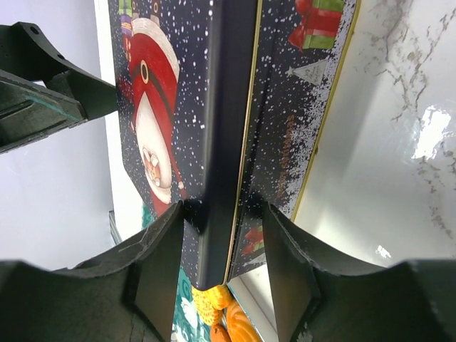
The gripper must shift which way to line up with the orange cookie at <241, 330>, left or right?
Easy: right.
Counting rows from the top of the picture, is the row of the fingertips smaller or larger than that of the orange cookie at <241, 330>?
The row number is smaller for the fingertips.
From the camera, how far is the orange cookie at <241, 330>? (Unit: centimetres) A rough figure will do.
Roughly 22 centimeters.
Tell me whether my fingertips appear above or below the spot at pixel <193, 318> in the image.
The fingertips appear above the spot at pixel <193, 318> in the image.
